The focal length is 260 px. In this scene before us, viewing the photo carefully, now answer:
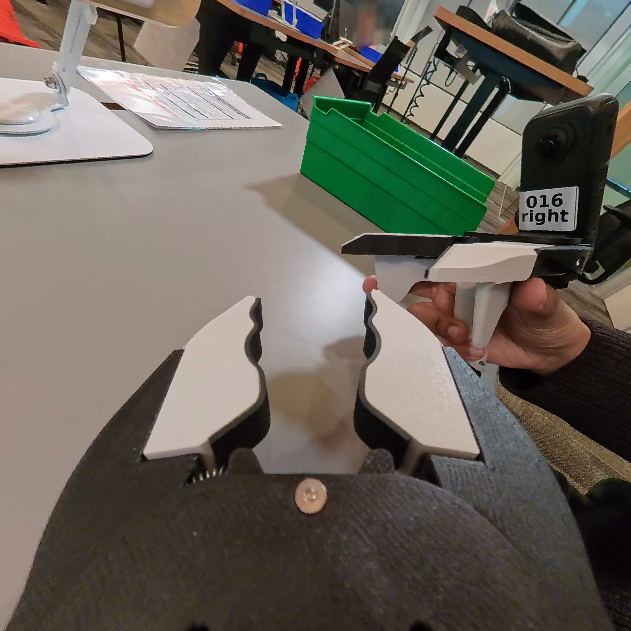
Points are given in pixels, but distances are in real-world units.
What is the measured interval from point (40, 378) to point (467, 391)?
0.673 feet

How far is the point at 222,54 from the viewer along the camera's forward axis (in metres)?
2.018

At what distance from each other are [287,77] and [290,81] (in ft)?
0.194

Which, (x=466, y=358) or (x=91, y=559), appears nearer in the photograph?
(x=91, y=559)

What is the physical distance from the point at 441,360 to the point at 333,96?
344.8 cm

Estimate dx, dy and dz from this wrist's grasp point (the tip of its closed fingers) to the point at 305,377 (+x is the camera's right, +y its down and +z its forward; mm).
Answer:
(-7, 57, 60)

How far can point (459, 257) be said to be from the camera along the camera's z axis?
0.406 ft

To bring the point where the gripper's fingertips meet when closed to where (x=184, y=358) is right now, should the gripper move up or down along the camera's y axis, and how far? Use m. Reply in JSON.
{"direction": "down", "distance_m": 0.024}

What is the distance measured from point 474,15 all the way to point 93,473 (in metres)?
1.989

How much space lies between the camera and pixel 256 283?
248 mm

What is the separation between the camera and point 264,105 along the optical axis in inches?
23.95

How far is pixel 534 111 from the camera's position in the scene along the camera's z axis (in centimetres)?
498.1

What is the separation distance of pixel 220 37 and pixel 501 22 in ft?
5.940

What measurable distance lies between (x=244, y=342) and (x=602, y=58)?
7553mm

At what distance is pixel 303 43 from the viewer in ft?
7.201

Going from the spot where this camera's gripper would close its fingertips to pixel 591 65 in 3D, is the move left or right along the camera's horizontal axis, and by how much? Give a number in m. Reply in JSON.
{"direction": "right", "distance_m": 4.582}

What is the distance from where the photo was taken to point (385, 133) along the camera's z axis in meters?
0.511

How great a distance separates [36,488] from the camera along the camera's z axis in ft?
0.389

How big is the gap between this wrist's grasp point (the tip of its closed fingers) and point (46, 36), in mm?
3597

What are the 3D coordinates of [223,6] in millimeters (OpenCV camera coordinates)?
(-598, -2013, 1724)

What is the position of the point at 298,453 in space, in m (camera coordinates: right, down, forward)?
(-0.011, 0.087, 0.167)

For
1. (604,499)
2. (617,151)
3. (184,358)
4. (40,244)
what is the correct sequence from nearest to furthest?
(184,358), (40,244), (604,499), (617,151)

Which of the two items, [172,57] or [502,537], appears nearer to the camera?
[502,537]

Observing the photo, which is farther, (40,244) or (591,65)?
(591,65)

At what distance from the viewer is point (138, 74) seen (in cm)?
45.2

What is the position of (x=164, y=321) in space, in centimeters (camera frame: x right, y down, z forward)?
(-10.9, 0.4, 19.1)

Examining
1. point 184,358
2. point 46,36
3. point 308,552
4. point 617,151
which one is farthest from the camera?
point 46,36
